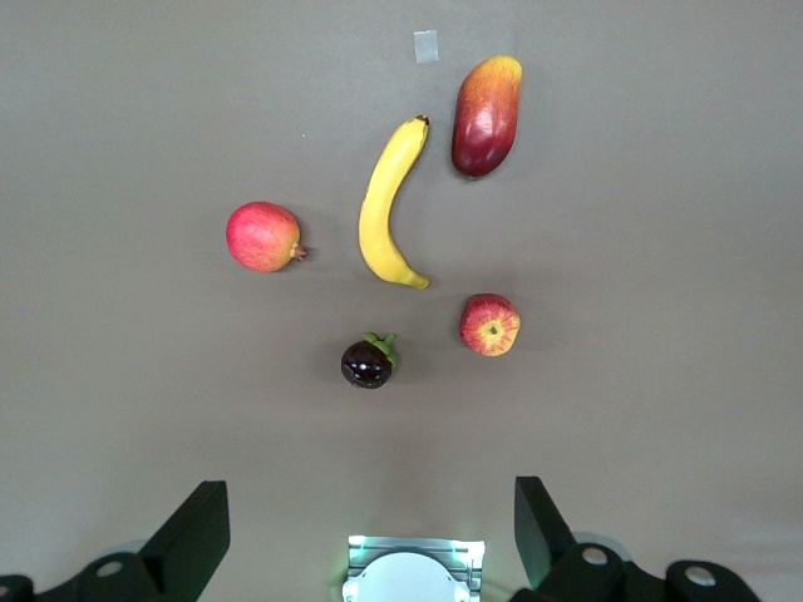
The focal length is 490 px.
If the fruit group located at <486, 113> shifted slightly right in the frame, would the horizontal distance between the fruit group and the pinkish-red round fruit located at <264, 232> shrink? no
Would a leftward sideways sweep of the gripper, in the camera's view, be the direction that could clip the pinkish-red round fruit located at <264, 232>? yes
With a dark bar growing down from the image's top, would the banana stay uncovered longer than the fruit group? yes
